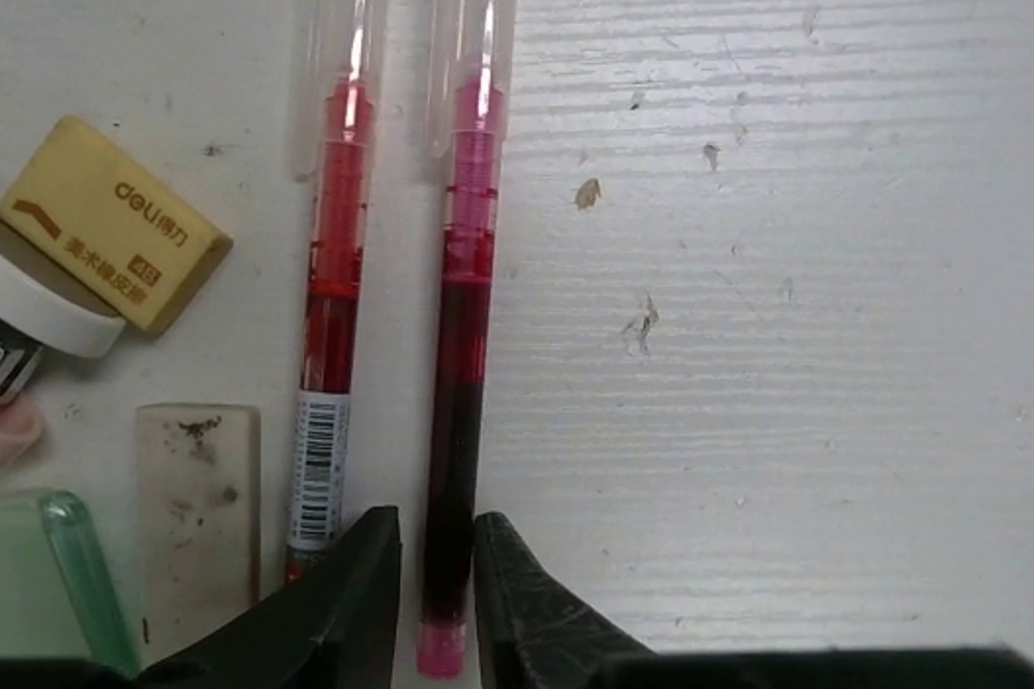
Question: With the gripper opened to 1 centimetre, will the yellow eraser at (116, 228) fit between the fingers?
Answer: no

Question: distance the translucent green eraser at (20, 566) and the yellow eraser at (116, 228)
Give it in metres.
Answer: 0.06 metres

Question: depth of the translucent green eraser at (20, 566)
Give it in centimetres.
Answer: 14 centimetres

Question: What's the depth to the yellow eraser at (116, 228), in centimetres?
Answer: 13 centimetres

